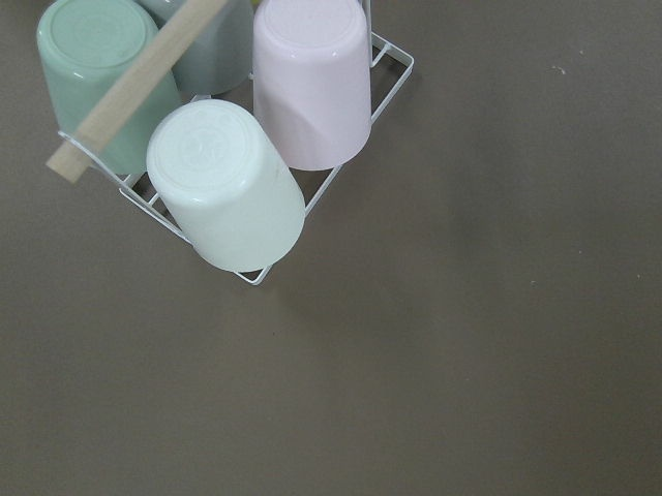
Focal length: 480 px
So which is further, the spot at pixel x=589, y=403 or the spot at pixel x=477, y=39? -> spot at pixel x=477, y=39
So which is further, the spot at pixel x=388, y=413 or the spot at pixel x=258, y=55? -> spot at pixel x=388, y=413
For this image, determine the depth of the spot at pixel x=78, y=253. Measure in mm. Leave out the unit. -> 369
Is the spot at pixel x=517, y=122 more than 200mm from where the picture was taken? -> Yes
